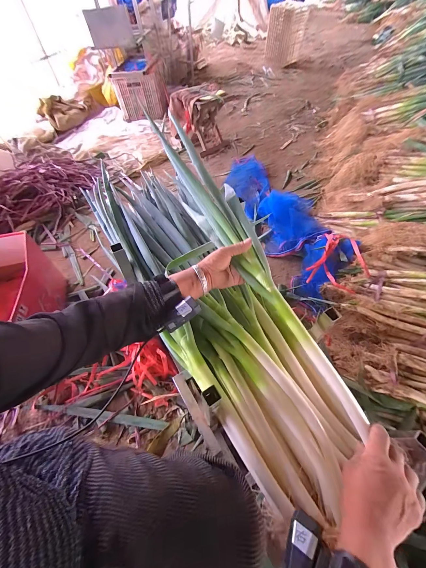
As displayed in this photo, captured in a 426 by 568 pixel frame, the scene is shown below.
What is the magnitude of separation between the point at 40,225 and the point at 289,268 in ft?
4.283

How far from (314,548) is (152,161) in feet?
5.817

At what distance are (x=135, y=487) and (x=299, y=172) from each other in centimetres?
172.7

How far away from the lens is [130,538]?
0.284m

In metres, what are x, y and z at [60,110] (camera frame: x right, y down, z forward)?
(-1.108, -1.260, 1.660)

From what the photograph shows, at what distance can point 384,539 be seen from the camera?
0.854ft

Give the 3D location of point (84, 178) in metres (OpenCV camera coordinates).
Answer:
(-0.740, -0.610, 1.317)

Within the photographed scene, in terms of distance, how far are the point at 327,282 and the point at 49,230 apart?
4.428 feet

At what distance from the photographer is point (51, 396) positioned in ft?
2.523

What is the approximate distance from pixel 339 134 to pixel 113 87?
1689 millimetres

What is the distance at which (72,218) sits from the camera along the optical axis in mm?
1213

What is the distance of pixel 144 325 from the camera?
382 millimetres

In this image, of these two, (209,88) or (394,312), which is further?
(209,88)

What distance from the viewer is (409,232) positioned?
34.36 inches

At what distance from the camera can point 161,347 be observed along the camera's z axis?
807 millimetres

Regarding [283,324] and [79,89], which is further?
[79,89]

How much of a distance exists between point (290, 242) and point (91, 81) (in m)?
1.961

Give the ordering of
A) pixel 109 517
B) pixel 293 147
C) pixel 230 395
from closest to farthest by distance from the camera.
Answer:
pixel 109 517 < pixel 230 395 < pixel 293 147

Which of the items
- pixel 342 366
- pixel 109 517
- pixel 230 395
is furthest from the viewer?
pixel 342 366

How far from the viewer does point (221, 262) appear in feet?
1.520

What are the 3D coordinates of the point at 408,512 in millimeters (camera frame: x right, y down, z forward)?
(242, 283, 284)

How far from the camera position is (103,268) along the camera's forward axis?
3.519 feet

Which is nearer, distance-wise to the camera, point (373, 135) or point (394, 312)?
point (394, 312)
